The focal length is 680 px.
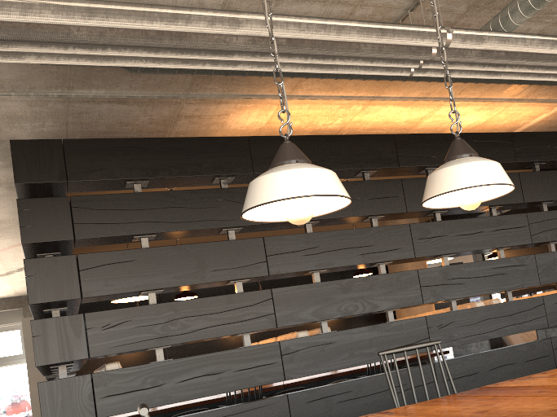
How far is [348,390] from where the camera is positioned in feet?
16.5

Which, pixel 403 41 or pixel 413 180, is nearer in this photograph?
pixel 403 41

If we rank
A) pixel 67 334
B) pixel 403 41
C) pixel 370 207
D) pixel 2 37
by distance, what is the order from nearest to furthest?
pixel 2 37 < pixel 403 41 < pixel 67 334 < pixel 370 207

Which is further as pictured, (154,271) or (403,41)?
(154,271)

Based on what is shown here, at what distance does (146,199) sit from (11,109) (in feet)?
3.80

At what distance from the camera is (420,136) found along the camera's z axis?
18.8 ft

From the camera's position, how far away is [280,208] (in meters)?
2.44

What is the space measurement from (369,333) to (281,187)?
330 centimetres

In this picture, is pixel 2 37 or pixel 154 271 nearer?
pixel 2 37

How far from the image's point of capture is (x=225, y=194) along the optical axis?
5.16m

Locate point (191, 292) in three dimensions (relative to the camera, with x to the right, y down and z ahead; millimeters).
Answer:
(-699, 716, 6011)

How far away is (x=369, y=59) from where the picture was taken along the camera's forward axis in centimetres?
413

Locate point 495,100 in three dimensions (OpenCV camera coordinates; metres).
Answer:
(2.01, -1.03, 6.17)

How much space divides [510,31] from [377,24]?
38.2 inches

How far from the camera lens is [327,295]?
5.18 metres

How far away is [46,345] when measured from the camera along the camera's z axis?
4.63 m

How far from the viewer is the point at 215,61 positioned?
13.1ft

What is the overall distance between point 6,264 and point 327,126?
648 centimetres

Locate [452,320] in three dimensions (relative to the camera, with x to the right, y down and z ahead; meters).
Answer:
(1.41, 0.92, 5.41)

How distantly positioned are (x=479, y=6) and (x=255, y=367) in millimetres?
2900

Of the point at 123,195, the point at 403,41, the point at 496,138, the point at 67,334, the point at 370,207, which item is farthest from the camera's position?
the point at 496,138

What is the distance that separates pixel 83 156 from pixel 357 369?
7.94 feet

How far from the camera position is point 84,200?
490 centimetres
